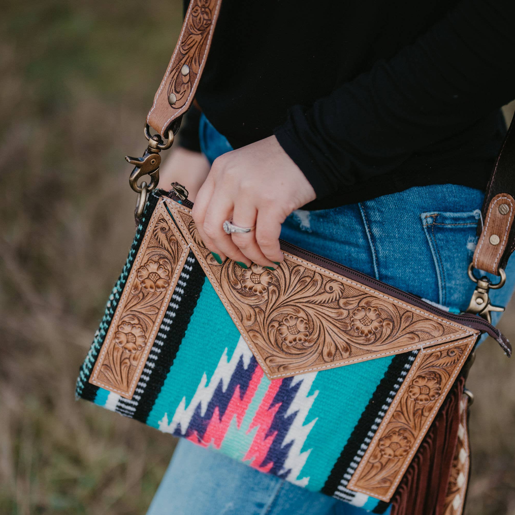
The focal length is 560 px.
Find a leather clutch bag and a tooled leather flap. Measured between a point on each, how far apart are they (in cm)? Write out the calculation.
Leather clutch bag: pixel (275, 359), depth ≈ 42.2 cm
Tooled leather flap: pixel (314, 313), depth ≈ 40.9 cm
Difference in the image plane ≈ 4.6 cm
Depth difference = 42.2 - 40.9 = 1.3 cm
Straight-line distance = √(difference in the image plane² + depth difference²) = √(4.6² + 1.3²) = 4.8 cm
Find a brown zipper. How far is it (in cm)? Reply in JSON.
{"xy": [377, 286], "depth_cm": 39.4}
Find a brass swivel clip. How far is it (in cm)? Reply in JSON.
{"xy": [147, 168], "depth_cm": 41.2}
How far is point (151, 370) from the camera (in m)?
0.443
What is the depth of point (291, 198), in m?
0.342
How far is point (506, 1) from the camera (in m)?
0.300
